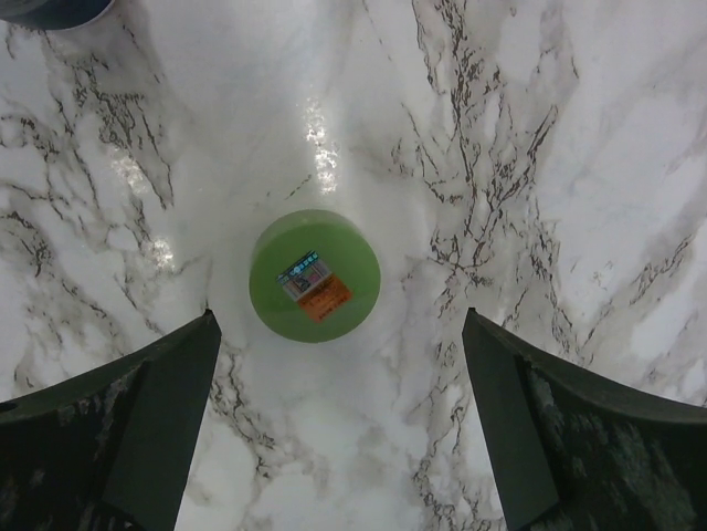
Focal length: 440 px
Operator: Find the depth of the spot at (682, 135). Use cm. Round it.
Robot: 19
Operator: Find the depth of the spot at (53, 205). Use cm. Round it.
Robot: 15
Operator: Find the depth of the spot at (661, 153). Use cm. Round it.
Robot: 19
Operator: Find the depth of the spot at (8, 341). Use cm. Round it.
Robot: 16
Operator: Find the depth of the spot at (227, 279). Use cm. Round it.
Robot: 17
